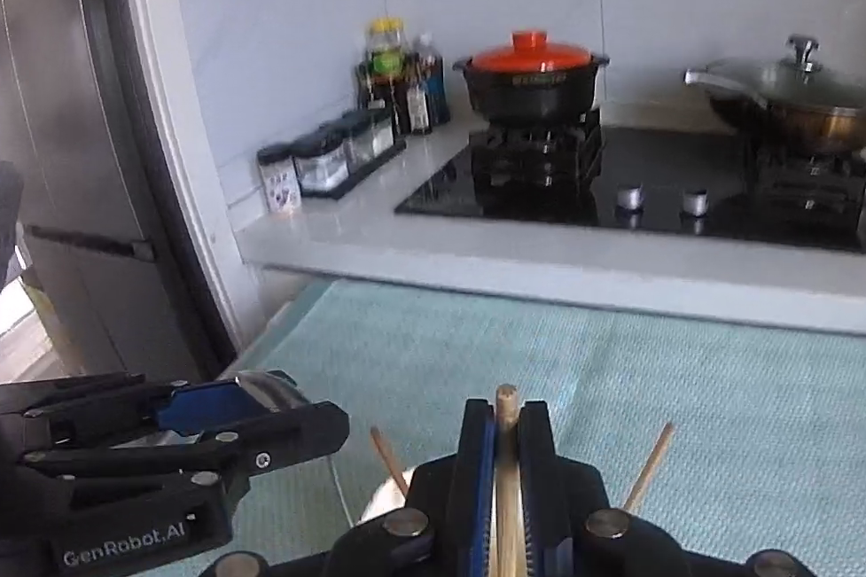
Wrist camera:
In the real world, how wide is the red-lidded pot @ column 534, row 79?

8.1 inches

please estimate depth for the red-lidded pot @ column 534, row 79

30.1 inches

